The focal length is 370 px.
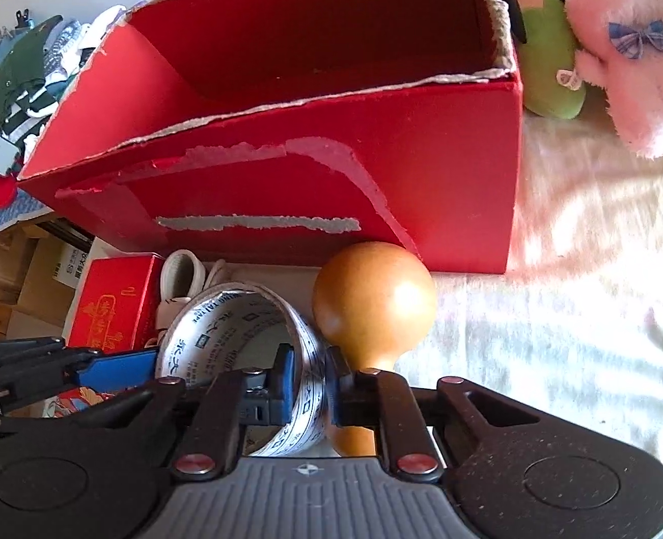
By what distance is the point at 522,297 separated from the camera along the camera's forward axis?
0.15 metres

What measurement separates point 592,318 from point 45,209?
62.2cm

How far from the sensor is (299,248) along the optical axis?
0.19 metres

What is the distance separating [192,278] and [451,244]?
0.516 ft

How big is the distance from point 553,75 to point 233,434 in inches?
7.60

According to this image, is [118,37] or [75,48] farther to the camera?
[75,48]

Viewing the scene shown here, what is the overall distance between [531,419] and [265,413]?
64 mm

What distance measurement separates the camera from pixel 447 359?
155mm

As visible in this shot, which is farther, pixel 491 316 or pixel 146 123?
pixel 146 123

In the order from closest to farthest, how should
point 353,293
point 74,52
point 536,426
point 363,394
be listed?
point 536,426, point 363,394, point 353,293, point 74,52

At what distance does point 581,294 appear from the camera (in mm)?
140

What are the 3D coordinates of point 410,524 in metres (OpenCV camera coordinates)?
(0.012, 0.036, 0.044)

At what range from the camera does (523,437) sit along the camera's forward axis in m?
0.06

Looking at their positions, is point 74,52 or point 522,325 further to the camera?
point 74,52

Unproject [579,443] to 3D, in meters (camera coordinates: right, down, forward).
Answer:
(0.049, 0.034, 0.057)

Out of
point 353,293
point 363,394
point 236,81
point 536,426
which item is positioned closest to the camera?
point 536,426

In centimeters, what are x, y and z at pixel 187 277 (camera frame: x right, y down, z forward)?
(-9.1, 0.6, 22.7)

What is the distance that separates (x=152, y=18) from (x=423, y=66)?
0.684 ft

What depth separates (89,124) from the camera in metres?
0.23

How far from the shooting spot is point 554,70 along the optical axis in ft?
0.46

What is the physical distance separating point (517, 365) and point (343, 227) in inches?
3.70

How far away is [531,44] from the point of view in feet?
0.46

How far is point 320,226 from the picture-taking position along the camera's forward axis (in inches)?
6.30
